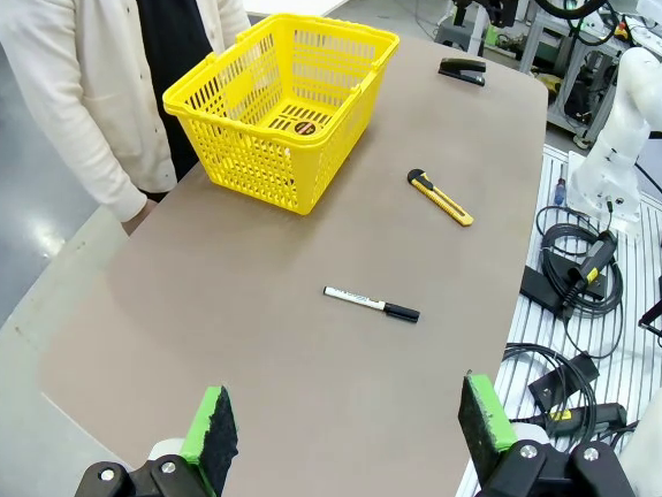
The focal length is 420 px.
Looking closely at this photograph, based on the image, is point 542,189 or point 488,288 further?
point 542,189

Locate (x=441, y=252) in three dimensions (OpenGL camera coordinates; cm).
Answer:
(17.2, -0.6, -63.3)

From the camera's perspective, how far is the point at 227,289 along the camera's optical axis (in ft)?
1.91

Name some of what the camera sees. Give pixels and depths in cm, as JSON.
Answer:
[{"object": "stapler", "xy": [463, 70], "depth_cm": 94.2}]

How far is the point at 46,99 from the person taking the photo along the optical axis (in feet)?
1.60

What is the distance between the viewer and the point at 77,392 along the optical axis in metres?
0.47

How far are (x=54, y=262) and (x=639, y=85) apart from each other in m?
2.22

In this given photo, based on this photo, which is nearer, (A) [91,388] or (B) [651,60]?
(A) [91,388]

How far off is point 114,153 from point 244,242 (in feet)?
1.05

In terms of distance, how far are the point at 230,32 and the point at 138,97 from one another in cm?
32.5

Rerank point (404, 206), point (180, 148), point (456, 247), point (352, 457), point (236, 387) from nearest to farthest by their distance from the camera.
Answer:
1. point (352, 457)
2. point (236, 387)
3. point (456, 247)
4. point (404, 206)
5. point (180, 148)

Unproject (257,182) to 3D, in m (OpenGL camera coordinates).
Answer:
(-0.113, 0.102, -0.629)

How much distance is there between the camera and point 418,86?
904 millimetres

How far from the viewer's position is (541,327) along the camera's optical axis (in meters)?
0.72

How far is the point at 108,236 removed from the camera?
1.75m

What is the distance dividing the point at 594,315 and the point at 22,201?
257.3cm

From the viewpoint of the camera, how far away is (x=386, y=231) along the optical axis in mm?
652

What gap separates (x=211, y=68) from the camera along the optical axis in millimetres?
603
